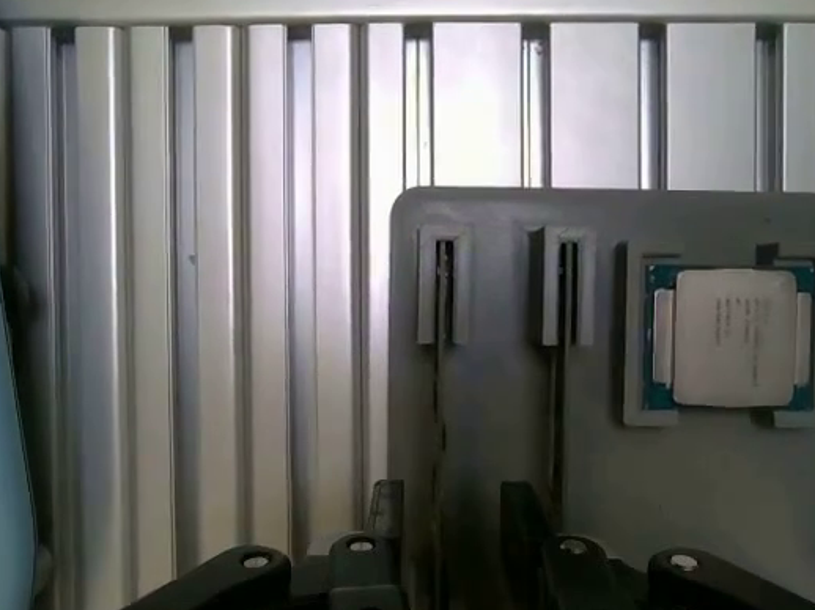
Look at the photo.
To grasp the processor seen at [729, 334], the gripper must open about 0.053 m.
The 3D distance between the processor seen at [729, 334] and the ram seen at [438, 398] comes to 0.091 m.
The direct distance between the table seen at [219, 321] and the holder tray seen at [502, 431] works out to 0.102 m.
